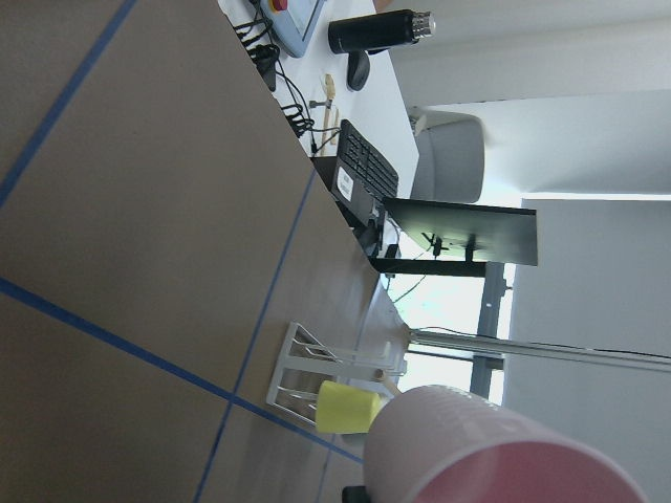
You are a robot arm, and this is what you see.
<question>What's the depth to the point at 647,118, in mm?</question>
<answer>2129 mm</answer>
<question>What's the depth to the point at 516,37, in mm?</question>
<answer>2314 mm</answer>
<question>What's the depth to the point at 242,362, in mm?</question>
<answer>676 mm</answer>
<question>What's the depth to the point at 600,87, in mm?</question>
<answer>2071 mm</answer>
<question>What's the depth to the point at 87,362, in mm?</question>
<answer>448 mm</answer>
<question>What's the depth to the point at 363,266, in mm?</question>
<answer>1077 mm</answer>
